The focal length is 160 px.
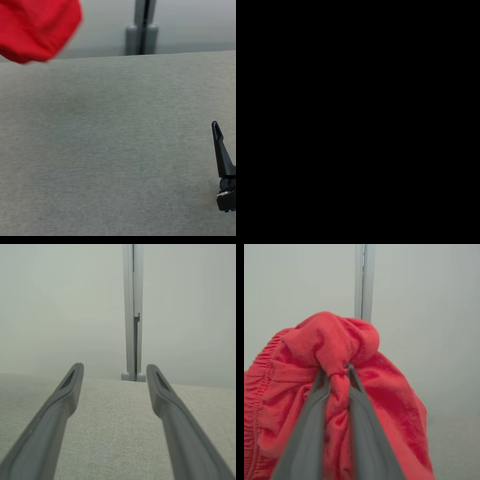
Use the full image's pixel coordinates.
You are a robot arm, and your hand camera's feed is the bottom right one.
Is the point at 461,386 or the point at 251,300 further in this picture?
the point at 461,386

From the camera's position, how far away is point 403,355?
2.394ft

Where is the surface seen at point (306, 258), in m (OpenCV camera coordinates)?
(-0.171, -0.325, 0.464)

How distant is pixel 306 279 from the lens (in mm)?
485

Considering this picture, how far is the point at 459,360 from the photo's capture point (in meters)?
0.864

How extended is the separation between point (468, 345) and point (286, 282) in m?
0.872

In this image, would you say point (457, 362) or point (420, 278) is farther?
point (457, 362)

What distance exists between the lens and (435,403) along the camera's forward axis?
3.019 ft

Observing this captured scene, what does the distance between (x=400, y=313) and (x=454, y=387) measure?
54.8 cm

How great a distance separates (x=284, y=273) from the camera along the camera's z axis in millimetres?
456

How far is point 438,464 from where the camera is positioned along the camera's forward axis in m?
0.462

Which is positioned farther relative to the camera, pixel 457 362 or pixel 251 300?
pixel 457 362

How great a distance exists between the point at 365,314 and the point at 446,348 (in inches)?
17.54

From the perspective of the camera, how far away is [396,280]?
0.595 metres

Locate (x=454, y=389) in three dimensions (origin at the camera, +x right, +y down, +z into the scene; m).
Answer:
(0.502, 0.149, 0.932)

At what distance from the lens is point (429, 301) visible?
2.213 feet

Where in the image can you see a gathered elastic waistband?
(256,384)

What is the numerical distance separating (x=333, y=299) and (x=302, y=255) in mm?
163
